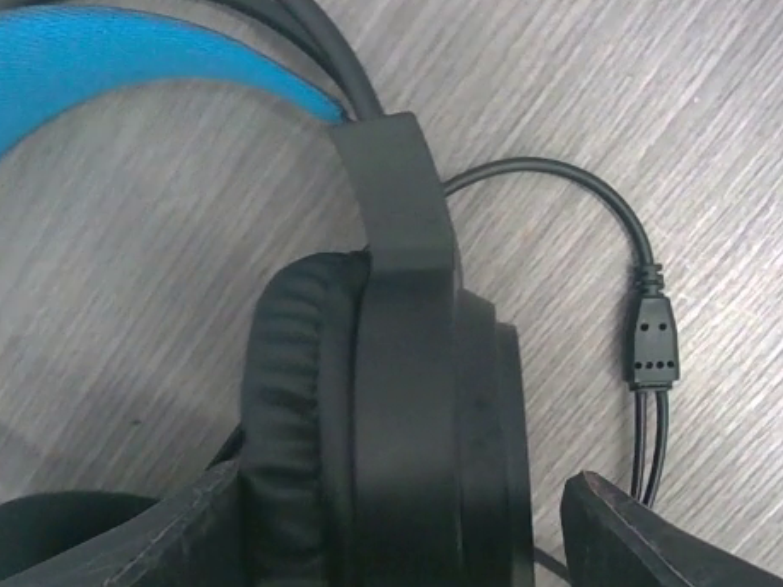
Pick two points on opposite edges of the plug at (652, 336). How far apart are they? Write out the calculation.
True size ≈ 3.5 cm
Edges: (652, 265), (652, 389)
Size in the image = 389 - 265 = 124 px
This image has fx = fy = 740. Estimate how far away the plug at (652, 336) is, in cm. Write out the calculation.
Depth = focal length · true size / size in the image = 740 · 3.5 / 124 = 20.9 cm
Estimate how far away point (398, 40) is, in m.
0.200
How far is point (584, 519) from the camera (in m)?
0.131
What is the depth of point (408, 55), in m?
0.201
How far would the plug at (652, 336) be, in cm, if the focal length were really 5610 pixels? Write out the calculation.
Depth = focal length · true size / size in the image = 5610 · 3.5 / 124 = 158.3 cm
